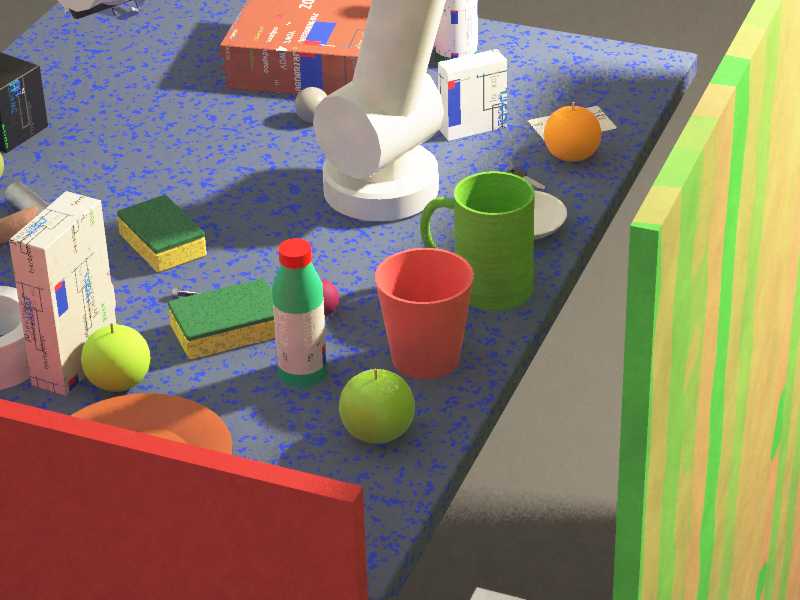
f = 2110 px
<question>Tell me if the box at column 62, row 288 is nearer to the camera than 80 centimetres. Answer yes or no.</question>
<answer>no</answer>
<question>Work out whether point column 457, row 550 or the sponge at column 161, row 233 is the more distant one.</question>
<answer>point column 457, row 550</answer>
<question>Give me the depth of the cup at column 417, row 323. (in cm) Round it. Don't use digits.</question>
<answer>one hundred ninety-four centimetres</answer>
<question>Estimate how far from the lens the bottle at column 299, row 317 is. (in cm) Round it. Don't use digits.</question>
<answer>one hundred ninety-three centimetres</answer>
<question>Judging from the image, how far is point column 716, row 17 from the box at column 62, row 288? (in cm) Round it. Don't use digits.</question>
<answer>two hundred thirty-two centimetres</answer>
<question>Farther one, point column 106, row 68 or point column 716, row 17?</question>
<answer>point column 716, row 17</answer>
